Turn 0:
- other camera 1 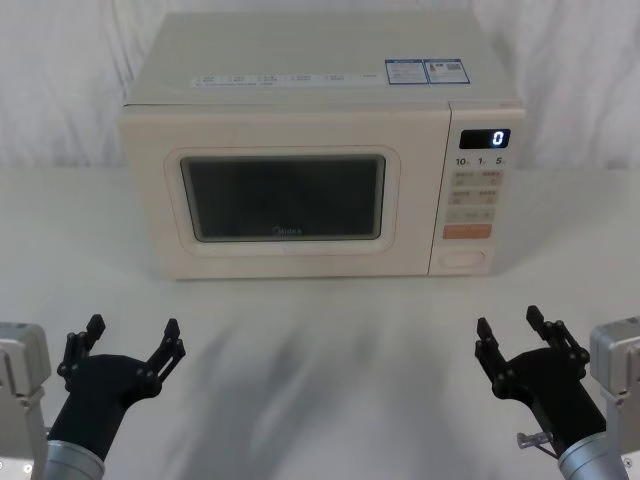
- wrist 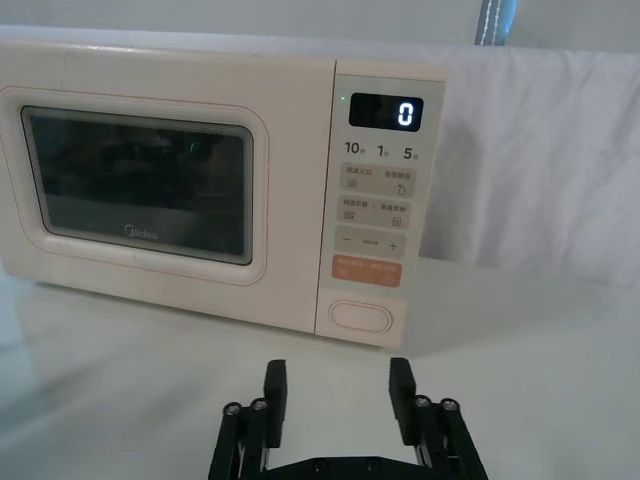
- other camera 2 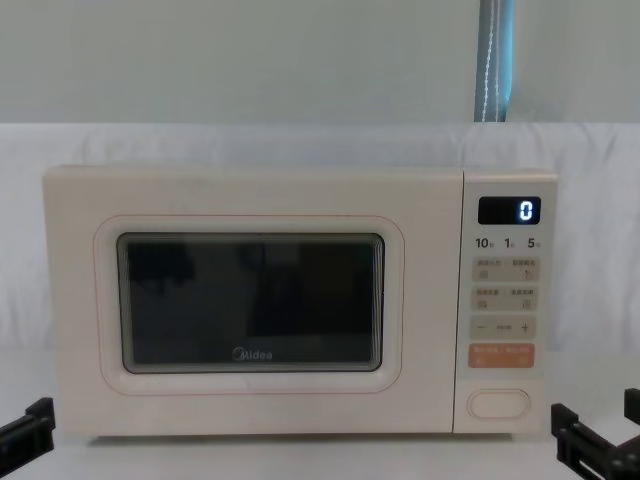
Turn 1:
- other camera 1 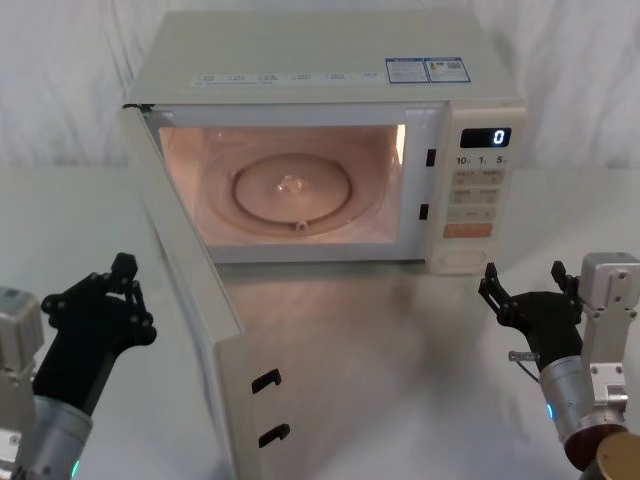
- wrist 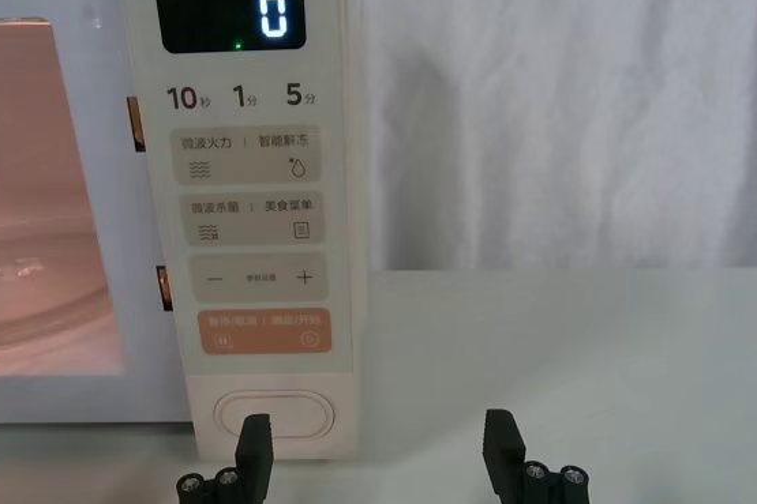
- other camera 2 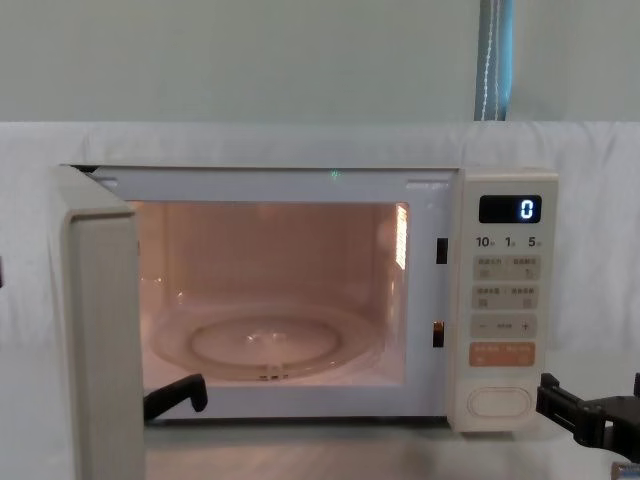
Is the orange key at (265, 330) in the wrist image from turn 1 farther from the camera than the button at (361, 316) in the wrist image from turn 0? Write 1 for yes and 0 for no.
0
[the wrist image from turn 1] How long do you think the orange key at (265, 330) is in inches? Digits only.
2.3
